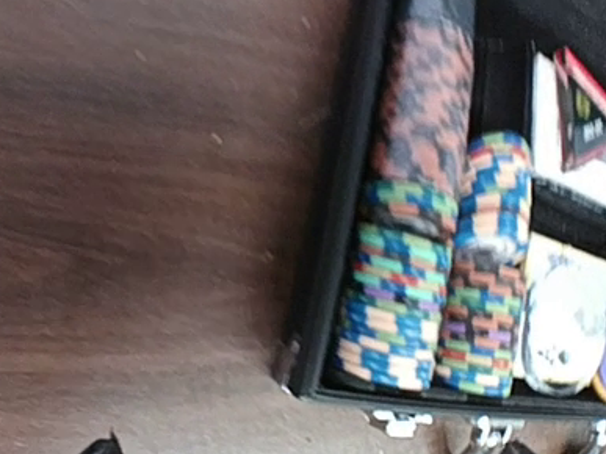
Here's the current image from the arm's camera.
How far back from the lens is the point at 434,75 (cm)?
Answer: 19.3 cm
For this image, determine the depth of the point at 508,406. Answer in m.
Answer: 0.206 m
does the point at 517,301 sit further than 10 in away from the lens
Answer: no
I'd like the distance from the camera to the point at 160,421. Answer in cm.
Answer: 18.0 cm
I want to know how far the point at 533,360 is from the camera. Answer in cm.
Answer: 21.2 cm
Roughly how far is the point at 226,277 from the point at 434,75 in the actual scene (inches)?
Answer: 4.4 in
